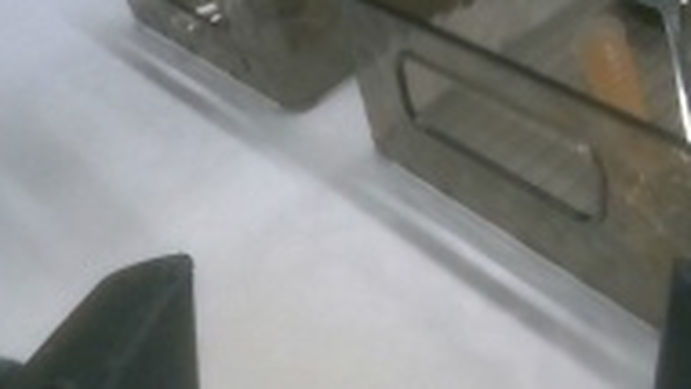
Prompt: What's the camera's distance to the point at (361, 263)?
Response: 27.9 cm.

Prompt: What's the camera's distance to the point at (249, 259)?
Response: 29.3 cm.

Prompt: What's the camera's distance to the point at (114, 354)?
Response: 7.3 cm.

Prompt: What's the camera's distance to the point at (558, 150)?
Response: 23.4 cm.

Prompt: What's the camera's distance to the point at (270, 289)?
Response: 27.9 cm.

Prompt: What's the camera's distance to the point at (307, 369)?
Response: 25.1 cm.

